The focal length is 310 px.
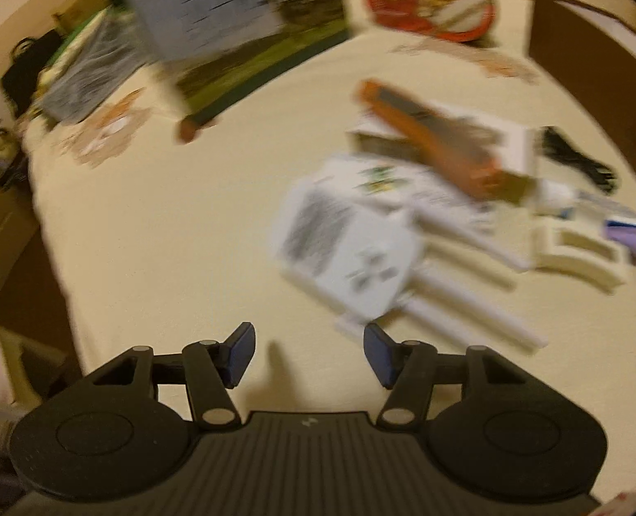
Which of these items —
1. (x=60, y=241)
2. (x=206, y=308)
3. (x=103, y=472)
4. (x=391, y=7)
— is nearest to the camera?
(x=103, y=472)

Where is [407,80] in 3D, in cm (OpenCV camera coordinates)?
(10.5, -20.4, 30.1)

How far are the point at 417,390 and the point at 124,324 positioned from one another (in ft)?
0.81

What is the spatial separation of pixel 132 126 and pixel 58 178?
182 mm

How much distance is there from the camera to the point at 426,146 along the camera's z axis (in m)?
0.19

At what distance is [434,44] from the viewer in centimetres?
33.8

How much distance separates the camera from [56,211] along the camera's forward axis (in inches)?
13.23

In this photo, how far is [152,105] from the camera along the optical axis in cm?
39.9

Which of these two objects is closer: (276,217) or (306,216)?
(306,216)

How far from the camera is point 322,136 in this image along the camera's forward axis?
0.907 ft

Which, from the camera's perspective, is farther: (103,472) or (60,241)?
(60,241)

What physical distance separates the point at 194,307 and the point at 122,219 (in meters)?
0.16

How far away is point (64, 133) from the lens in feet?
1.59

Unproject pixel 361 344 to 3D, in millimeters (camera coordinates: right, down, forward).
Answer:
(27, 54, 185)

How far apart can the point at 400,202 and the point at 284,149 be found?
0.14m

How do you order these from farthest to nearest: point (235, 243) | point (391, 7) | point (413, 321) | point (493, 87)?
point (391, 7) > point (493, 87) > point (235, 243) > point (413, 321)

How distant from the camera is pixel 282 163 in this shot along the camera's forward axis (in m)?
0.27

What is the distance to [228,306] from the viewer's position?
0.702 feet

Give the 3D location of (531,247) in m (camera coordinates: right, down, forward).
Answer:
(0.161, -0.008, 0.190)

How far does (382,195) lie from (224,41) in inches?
10.10

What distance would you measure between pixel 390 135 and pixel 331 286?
12.2 centimetres

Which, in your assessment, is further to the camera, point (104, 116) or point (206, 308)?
point (104, 116)

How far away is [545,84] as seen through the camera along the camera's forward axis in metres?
0.27
